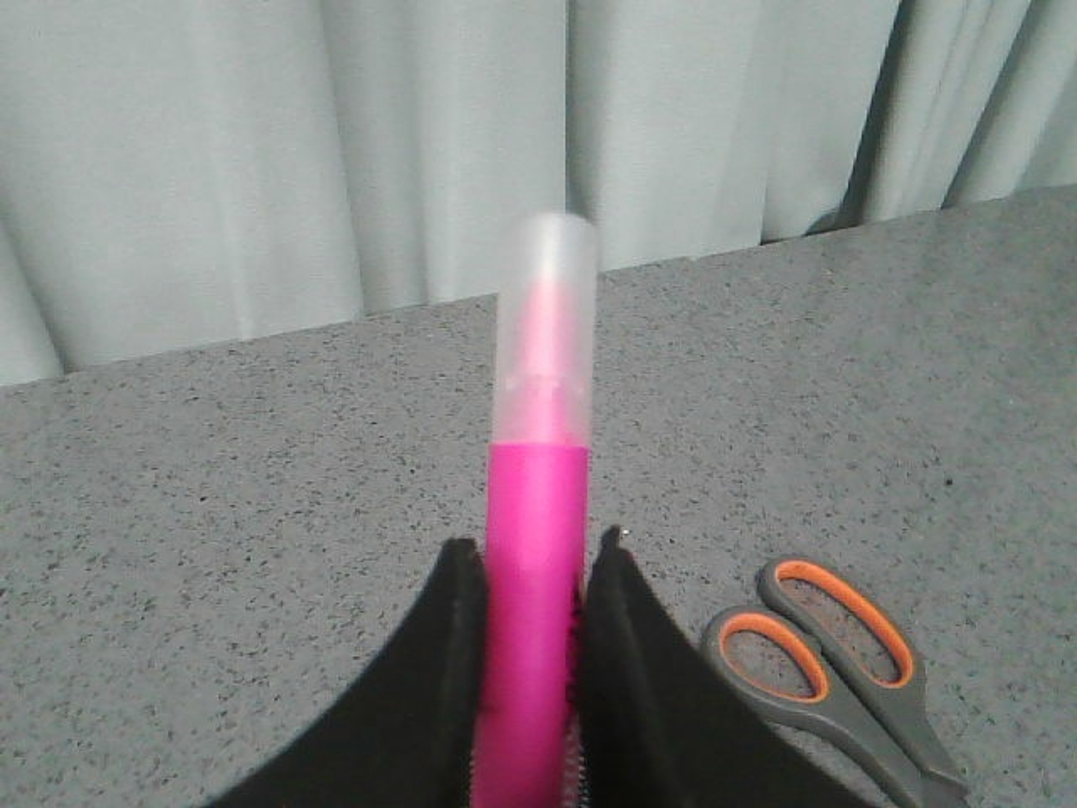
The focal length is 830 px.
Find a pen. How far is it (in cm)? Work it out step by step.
Location: (535, 505)
Endpoints: (489, 509), (587, 513)
Size in the image = sqrt((587 - 489)**2 + (513 - 509)**2) = 98 px
Physical size ~ 1.3 cm
Depth = focal length * physical size / size in the image = 830 * 1.3 / 98 = 11.0 cm
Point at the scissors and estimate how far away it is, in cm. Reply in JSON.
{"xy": [872, 716], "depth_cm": 30.8}
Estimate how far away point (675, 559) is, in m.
0.364
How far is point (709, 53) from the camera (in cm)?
46.6
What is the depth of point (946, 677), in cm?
32.9
